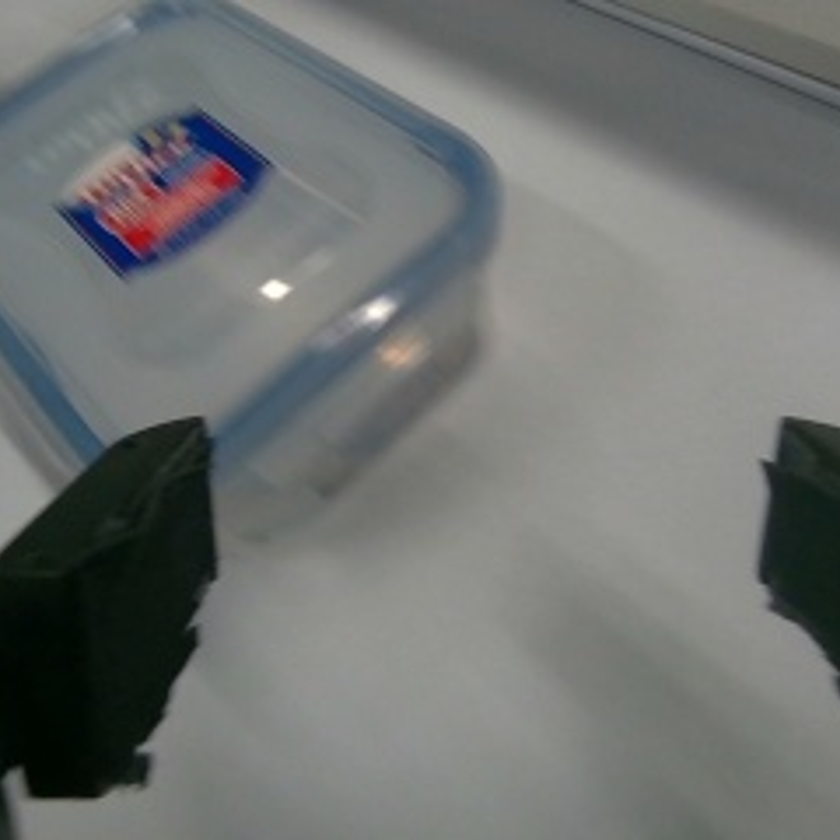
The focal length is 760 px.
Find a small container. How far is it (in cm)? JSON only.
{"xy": [197, 222], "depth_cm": 14.3}
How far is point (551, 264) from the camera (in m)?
0.190
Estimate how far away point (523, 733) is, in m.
0.140
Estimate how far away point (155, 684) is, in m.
0.074
